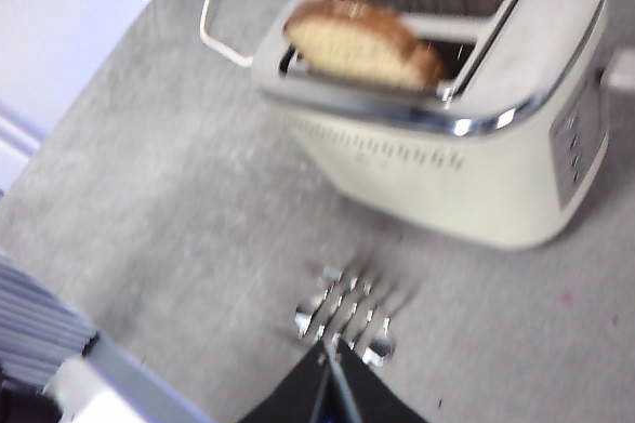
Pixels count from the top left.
The bread sits 249 millimeters from the gripper's fingertips.
In the tool frame, the up-or-down offset from the tool line to the toaster is 20 millimeters up.
The left-right offset of the toaster with respect to the end effector is 97 millimeters right.
The image puts the toaster at a depth of 301 millimeters.
